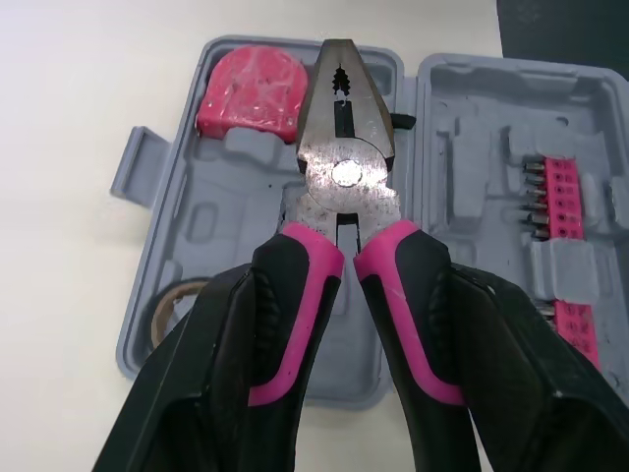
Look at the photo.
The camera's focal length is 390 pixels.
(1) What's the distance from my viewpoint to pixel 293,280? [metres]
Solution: 0.089
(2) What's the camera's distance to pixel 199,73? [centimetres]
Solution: 22.1
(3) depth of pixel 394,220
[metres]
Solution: 0.100
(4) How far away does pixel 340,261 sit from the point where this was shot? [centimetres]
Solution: 9.7
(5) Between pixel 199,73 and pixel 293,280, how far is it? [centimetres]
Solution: 18.0
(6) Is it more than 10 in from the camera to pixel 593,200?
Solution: No
